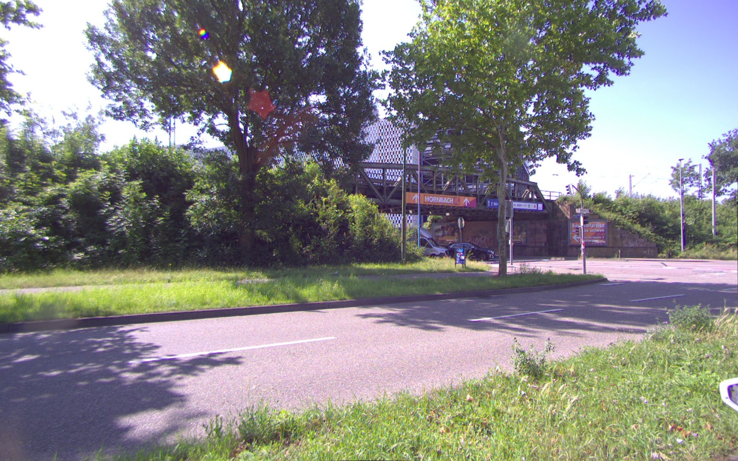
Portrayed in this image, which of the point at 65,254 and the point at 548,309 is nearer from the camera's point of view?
the point at 548,309

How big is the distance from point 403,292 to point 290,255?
39.4ft

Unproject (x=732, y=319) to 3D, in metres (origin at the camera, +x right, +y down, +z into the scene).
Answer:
(4.87, 1.11, 5.11)

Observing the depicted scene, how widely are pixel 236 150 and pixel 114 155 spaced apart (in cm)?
801

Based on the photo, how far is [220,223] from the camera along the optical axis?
18.9 metres

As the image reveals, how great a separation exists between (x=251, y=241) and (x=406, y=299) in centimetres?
1306

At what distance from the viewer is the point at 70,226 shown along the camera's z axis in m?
17.8

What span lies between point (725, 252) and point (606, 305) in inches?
1710

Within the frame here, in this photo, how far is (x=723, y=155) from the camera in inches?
2247

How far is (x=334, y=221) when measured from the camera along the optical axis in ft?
79.8

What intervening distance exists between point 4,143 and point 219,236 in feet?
41.6

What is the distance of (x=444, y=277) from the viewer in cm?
1511

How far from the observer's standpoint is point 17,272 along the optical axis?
1424cm

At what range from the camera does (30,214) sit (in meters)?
17.4

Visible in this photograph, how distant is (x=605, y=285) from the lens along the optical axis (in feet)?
45.9

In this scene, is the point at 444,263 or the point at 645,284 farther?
the point at 444,263

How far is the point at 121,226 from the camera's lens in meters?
18.0

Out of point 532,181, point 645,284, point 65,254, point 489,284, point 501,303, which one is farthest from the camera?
point 532,181

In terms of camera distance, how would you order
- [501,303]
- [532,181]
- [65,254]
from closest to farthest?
[501,303] → [65,254] → [532,181]

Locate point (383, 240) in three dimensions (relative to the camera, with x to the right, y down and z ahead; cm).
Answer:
(73, 46, 2449)

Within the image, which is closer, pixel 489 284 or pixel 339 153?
pixel 489 284

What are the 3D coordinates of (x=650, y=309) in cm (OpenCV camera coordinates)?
(625, 165, 848)

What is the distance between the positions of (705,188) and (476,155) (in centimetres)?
4878
